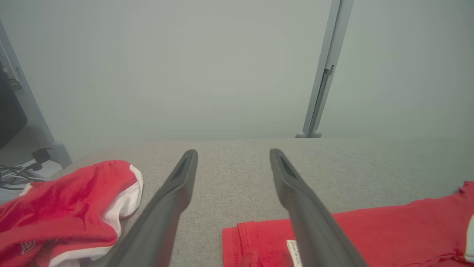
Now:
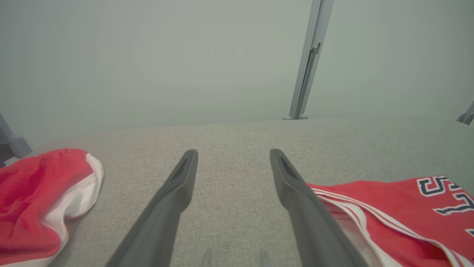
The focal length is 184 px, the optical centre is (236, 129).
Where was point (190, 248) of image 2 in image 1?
[215, 246]
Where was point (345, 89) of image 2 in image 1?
[358, 107]
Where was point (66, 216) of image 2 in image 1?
[120, 216]
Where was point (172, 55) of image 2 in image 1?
[196, 76]
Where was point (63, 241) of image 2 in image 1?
[118, 235]
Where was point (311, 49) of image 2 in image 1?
[325, 69]
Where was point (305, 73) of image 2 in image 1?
[318, 93]
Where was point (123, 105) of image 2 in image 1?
[151, 119]
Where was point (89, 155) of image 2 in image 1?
[131, 166]
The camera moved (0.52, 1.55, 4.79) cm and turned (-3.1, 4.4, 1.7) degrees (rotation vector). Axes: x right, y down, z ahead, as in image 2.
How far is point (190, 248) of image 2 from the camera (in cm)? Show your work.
Same point in image 1: (215, 246)
Lens distortion: small
Without the rotation = (215, 246) rotated by (3.1, -4.4, -1.7) degrees = (205, 234)
Parallax in x = 205 - 190 = 15 px
Pixels from centre = 205 - 236 = -31 px
Depth = (focal length × move right - pixels from centre × move ahead) / parallax = (184 × 0.52 - (-31) × 4.79) / 15 = (95.68 - (-148.49)) / 15 = 244.17 / 15 = 16.3 cm
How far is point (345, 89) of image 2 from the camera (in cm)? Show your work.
Same point in image 1: (358, 107)
Lens distortion: small
Without the rotation = (358, 107) rotated by (3.1, -4.4, -1.7) degrees = (339, 95)
Parallax in x = 339 - 345 = -6 px, too small to triangulate
Depth by eye ≈ 72.5 cm
